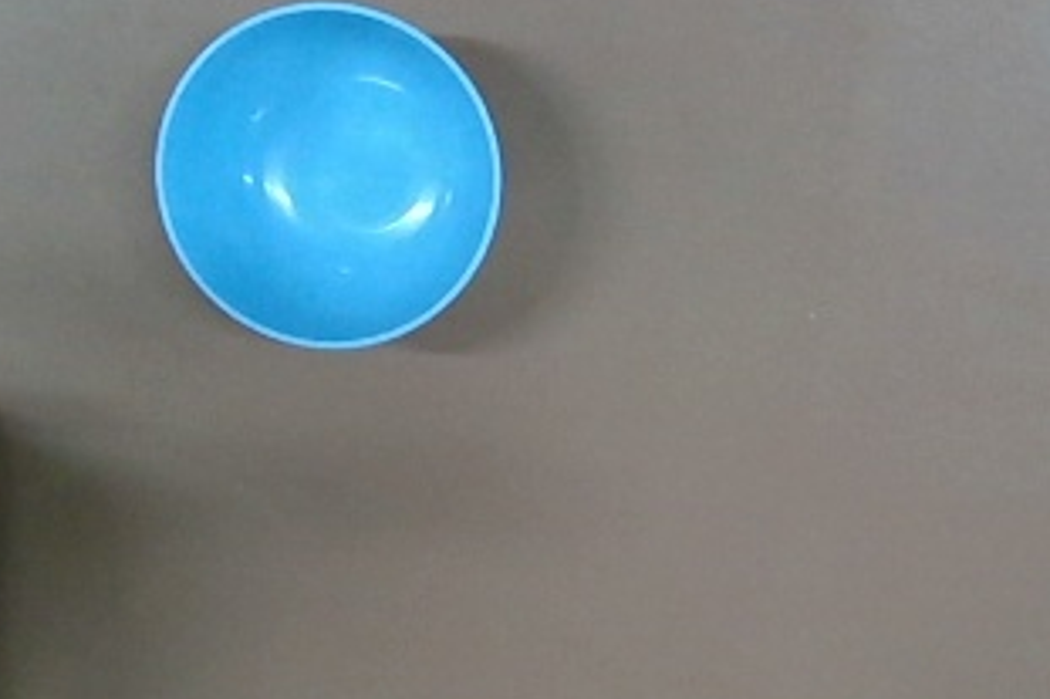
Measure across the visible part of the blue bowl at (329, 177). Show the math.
Actual size ~ 13.3 cm
Edges: (329, 5), (329, 346)
Size in pixels = 346 - 5 = 341 px
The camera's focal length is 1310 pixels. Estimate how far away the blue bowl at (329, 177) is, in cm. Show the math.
Distance from the camera = focal length * actual size / size in pixels = 1310 * 13.3 / 341 = 51.1 cm
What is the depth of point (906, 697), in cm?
58.4
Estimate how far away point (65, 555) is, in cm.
58.0
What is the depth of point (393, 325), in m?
0.52
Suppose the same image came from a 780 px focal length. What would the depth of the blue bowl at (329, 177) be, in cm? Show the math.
Distance from the camera = focal length * actual size / size in pixels = 780 * 13.3 / 341 = 30.4 cm
